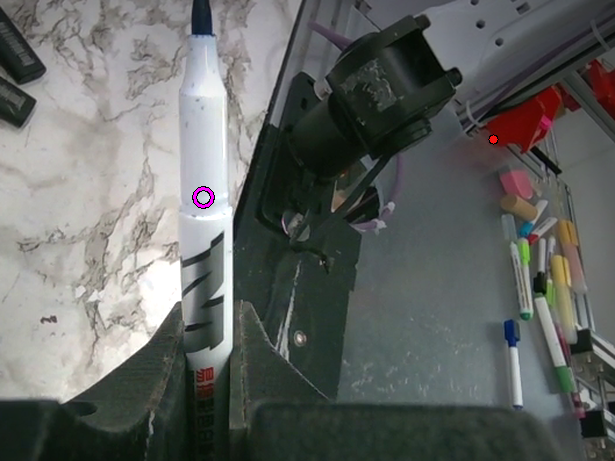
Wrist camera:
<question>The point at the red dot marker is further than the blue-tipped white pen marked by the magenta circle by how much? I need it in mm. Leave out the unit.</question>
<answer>720</answer>
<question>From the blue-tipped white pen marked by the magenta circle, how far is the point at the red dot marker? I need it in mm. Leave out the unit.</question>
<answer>789</answer>
